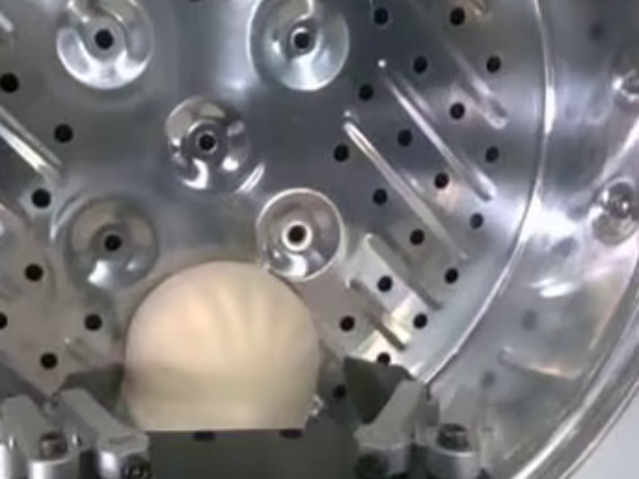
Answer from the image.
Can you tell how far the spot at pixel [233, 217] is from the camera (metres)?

Roughly 0.235 metres.

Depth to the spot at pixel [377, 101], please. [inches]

Roughly 9.7 inches.

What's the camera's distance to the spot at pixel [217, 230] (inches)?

Roughly 9.2 inches.

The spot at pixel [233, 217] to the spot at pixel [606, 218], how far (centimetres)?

Roughly 13.4 centimetres.

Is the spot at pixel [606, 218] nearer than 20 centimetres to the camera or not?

No.

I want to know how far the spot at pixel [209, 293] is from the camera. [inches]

Roughly 9.0 inches.

